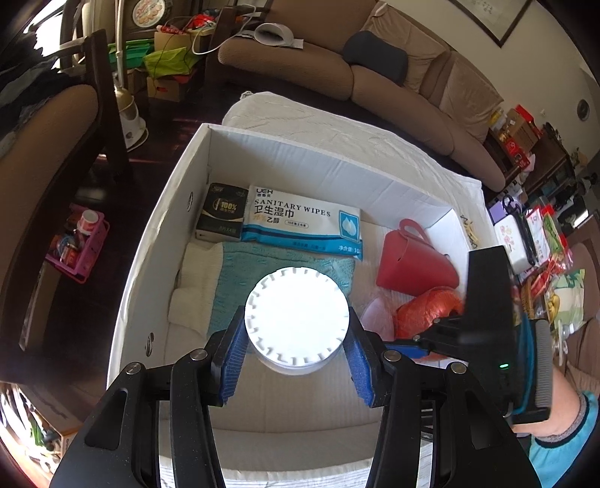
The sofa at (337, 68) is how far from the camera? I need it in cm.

78.7 cm

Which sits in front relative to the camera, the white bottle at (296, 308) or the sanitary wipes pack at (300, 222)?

the white bottle

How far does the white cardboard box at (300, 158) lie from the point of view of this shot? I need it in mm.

263 mm

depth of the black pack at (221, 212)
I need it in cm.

25.7 cm

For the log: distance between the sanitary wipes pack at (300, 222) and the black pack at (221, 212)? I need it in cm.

9.8 cm

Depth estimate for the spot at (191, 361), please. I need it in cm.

7.2 cm

